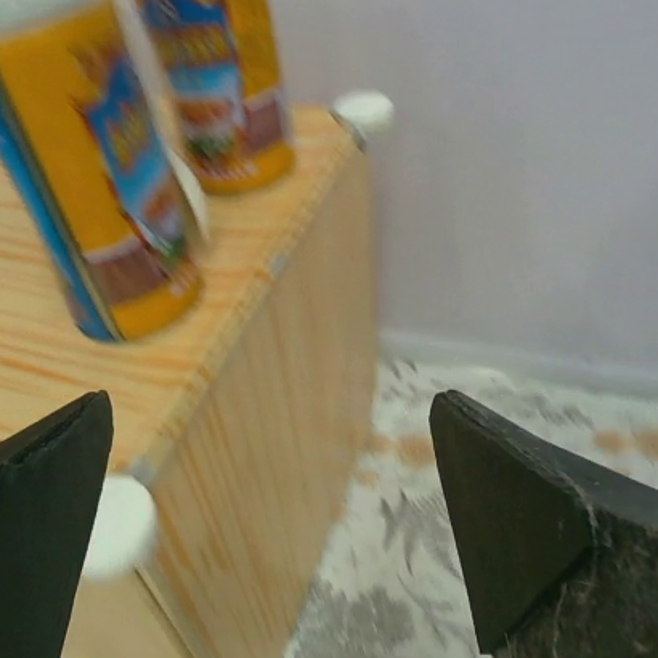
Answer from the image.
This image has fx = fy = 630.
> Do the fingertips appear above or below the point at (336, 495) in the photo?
The fingertips appear above the point at (336, 495) in the photo.
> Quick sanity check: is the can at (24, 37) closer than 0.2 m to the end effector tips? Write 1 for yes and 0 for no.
1
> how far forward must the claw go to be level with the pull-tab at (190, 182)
That'd be 0.163 m.
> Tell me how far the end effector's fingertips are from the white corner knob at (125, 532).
The white corner knob at (125, 532) is 0.091 m away.
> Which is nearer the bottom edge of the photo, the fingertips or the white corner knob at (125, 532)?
The white corner knob at (125, 532) is nearer the bottom of the photo than the fingertips.
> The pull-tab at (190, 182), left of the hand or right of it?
Left, I think.
